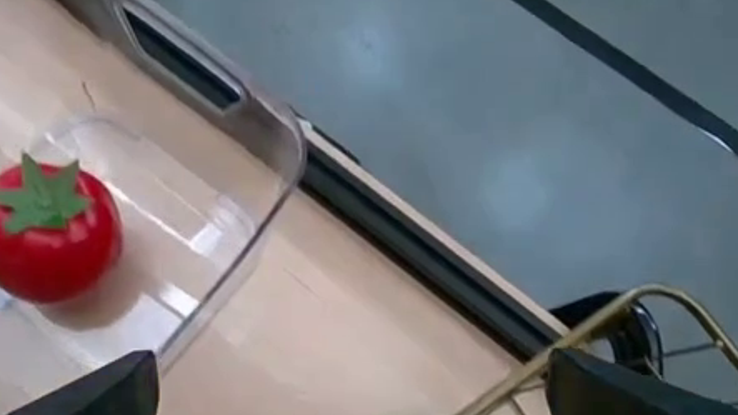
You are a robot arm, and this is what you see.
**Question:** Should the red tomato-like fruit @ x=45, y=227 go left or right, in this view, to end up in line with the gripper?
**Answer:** right

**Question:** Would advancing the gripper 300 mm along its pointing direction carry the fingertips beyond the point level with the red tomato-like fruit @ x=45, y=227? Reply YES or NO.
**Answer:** YES

